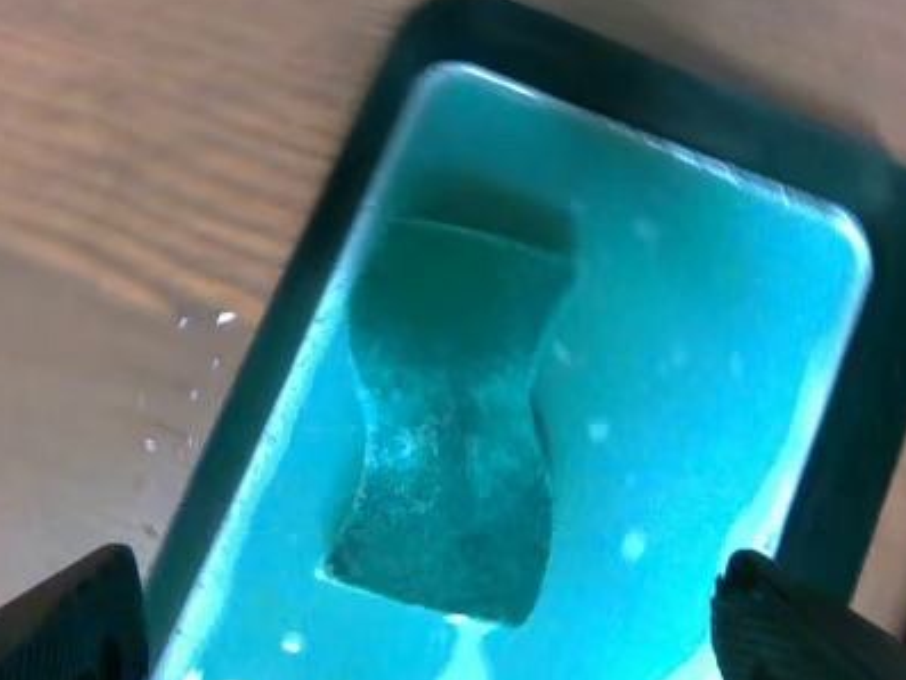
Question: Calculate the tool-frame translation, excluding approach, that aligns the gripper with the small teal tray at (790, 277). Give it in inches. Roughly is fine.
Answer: right 5 in and down 1 in

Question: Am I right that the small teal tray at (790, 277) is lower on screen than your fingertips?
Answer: no

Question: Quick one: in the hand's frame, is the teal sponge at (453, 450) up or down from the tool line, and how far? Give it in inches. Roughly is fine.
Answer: down 2 in

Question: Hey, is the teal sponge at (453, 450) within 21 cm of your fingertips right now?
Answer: yes

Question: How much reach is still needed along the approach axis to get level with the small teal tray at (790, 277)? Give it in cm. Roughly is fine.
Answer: roughly 17 cm

